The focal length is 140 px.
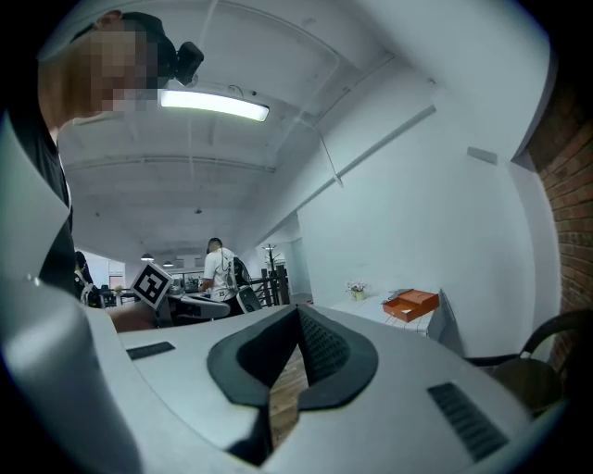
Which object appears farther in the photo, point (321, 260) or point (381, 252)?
point (321, 260)

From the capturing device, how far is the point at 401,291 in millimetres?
997

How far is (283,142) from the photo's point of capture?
7.515 feet

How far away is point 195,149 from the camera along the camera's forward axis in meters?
1.979

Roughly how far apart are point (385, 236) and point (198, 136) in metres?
3.113

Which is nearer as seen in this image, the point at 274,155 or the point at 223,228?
the point at 274,155

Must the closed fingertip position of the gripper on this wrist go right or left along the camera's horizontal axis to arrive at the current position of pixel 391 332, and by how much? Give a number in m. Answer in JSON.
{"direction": "right", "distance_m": 0.059}

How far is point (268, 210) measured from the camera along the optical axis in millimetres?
3417

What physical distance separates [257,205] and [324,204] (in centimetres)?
286.7

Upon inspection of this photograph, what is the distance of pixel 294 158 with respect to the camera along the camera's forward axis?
7.763 feet

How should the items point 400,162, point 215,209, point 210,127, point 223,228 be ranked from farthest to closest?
point 223,228 > point 215,209 > point 210,127 > point 400,162

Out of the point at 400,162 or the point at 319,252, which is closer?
the point at 400,162

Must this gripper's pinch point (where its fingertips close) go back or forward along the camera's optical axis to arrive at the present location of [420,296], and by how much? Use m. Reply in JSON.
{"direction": "forward", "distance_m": 0.546}

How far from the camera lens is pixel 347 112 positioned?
53.01 inches

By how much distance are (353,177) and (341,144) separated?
1.508ft

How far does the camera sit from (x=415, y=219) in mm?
963

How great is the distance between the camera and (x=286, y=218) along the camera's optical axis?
273.3 cm

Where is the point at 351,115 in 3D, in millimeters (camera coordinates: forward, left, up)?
(1310, -632, 1459)

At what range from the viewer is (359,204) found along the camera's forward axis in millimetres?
1432

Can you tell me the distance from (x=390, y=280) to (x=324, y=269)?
913 mm

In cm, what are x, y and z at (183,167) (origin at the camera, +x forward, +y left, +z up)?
(232.7, 248.7, 149.5)

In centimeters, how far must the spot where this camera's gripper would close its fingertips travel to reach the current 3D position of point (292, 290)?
522.7

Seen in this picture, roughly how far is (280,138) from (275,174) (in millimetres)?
874

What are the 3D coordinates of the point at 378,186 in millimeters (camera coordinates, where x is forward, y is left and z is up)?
(1233, -786, 492)

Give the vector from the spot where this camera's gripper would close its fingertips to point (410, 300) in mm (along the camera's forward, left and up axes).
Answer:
(565, -680, -338)

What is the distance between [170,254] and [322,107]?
705.3cm

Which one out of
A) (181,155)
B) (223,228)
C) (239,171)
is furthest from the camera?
(223,228)
